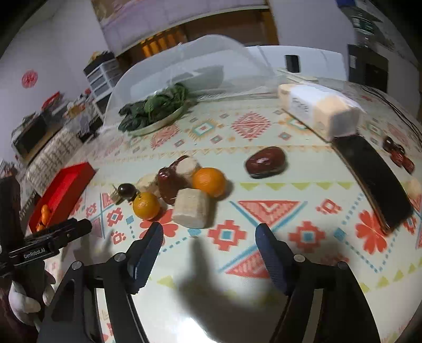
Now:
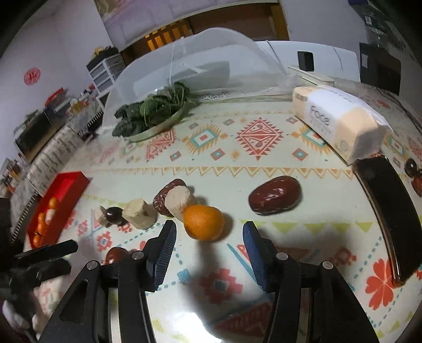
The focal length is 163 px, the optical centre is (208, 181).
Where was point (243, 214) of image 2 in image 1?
[241, 179]
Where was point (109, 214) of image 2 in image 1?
[122, 189]
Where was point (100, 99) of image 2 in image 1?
[97, 103]
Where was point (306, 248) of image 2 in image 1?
[296, 200]
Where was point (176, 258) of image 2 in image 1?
hidden
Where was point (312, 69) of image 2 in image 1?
[298, 70]
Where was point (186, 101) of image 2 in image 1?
[185, 100]
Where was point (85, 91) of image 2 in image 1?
[81, 95]
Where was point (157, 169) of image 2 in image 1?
[164, 154]
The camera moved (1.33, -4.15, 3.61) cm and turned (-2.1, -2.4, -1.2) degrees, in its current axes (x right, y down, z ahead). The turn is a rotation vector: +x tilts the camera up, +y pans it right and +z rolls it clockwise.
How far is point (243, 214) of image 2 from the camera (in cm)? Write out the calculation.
Match in image 1: (241, 179)
Lens distortion: small
Without the rotation = (241, 179) rotated by (2.1, 2.4, 1.2) degrees = (248, 174)
Disparity in y = 174 - 214 = -40 px
Pixels from centre = 174 - 181 = -7 px
Depth = (focal length * move down - pixels from centre * move ahead) / disparity = (163 * (-4.15) - (-7) * 3.61) / (-40) = (-676.45 - (-25.27)) / (-40) = -651.18 / (-40) = 16.3 cm
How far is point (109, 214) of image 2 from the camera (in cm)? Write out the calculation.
Match in image 1: (122, 189)
Lens distortion: too large to triangulate
Depth by eye ≈ 17.9 cm
